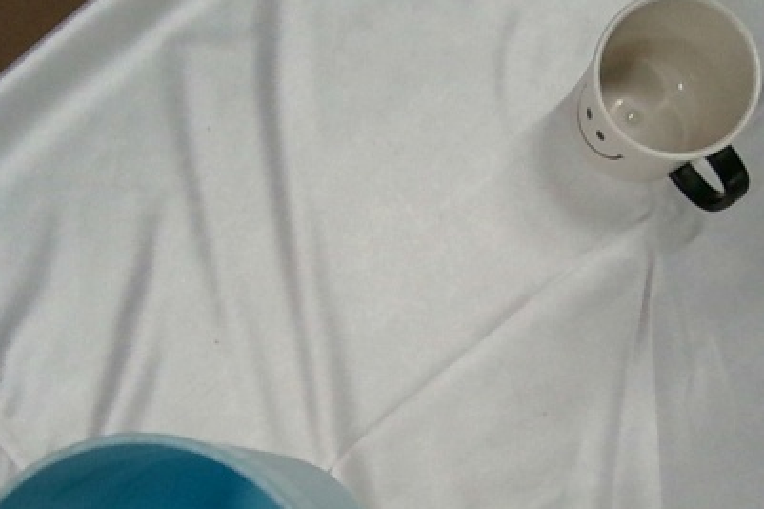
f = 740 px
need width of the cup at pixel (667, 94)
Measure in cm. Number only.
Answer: 10.3
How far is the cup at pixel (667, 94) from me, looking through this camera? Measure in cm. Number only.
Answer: 48.6
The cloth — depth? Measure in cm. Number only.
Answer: 49.6
